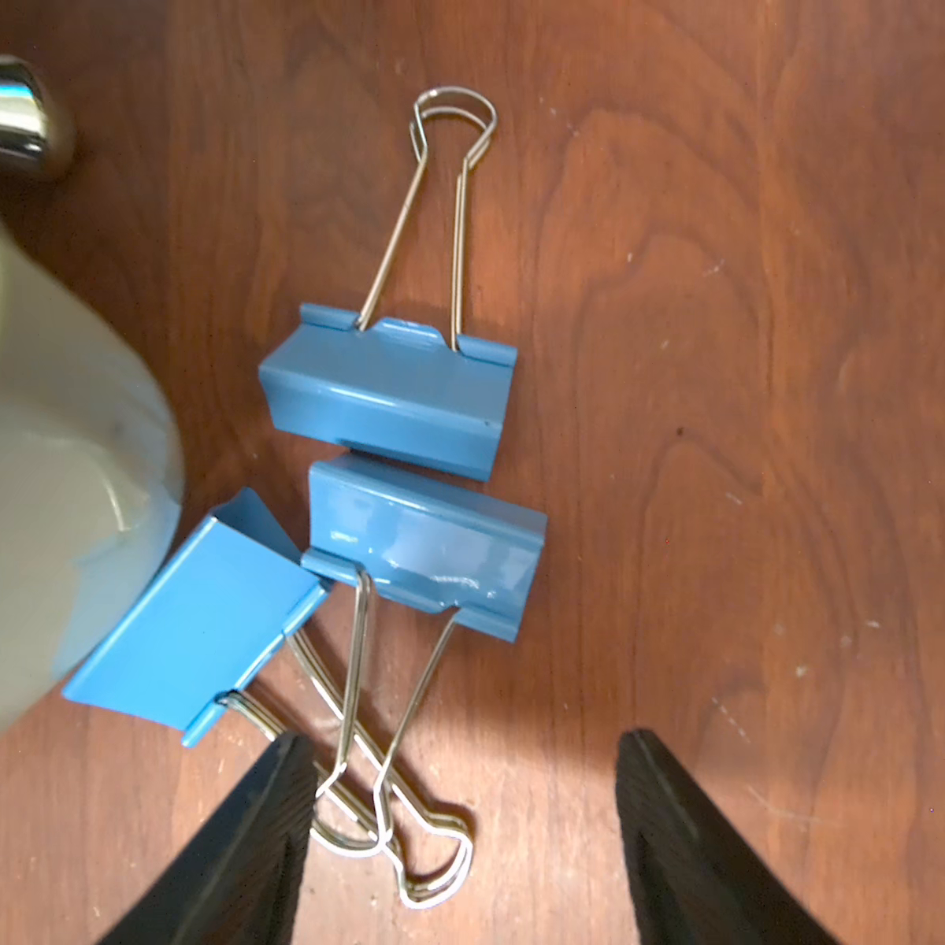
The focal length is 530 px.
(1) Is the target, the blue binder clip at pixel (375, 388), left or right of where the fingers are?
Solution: Left
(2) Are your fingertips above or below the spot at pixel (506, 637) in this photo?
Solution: Below
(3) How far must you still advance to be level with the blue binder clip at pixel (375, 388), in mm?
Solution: 43 mm
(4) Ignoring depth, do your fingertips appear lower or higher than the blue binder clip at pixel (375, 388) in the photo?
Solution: Lower
